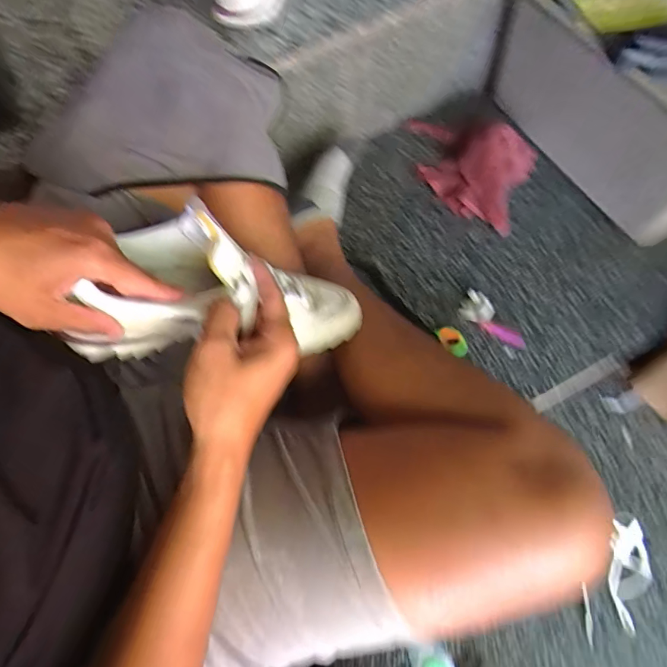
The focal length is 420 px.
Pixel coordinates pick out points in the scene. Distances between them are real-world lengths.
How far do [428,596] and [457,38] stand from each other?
0.745 meters

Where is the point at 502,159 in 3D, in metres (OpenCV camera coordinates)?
(0.253, -0.260, 0.624)

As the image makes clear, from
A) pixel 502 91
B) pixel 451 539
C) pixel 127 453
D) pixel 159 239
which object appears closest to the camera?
pixel 451 539

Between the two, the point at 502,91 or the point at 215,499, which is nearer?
the point at 215,499

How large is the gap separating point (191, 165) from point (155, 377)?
223mm

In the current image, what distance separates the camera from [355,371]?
418 mm

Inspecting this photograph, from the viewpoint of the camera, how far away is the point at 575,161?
0.668 meters

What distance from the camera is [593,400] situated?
0.661 metres

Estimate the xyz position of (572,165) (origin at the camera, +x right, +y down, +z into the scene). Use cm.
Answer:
(38.6, -27.1, 67.4)

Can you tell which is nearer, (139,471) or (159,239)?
(139,471)

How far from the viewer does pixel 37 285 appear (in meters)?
0.272

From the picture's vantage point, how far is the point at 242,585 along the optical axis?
1.007ft

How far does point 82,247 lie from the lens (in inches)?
10.65

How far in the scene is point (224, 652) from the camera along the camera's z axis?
1.056 ft

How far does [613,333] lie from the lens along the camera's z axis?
1.818 feet

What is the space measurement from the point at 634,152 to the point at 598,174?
0.060 metres

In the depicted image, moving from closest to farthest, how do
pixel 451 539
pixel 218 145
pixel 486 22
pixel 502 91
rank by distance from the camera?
pixel 451 539
pixel 218 145
pixel 486 22
pixel 502 91

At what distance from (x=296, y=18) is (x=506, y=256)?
17.55 inches

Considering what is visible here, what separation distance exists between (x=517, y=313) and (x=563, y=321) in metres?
0.061

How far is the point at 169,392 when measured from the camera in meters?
0.409

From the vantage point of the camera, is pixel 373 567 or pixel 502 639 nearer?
pixel 373 567

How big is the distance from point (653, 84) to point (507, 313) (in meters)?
0.335

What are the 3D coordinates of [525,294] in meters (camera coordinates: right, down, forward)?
(0.266, -0.055, 0.580)
